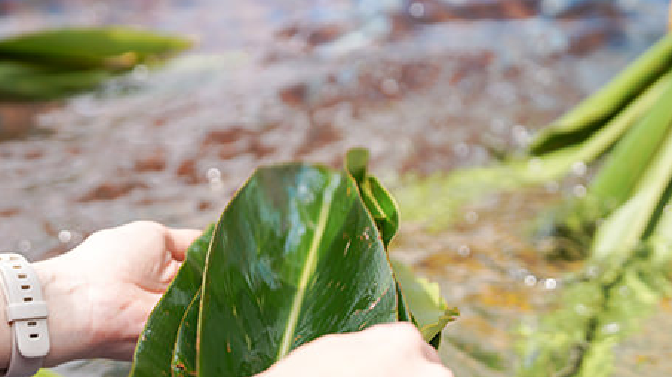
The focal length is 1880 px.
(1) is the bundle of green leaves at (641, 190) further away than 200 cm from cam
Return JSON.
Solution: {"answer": false}
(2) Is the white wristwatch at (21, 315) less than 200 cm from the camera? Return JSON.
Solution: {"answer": true}
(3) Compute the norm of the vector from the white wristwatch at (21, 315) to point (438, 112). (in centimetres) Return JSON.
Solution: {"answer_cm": 73.2}
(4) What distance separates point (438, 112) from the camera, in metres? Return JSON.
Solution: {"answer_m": 1.608}
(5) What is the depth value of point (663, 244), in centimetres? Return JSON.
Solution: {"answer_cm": 130.0}
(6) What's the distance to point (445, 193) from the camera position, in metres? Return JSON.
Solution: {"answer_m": 1.436}
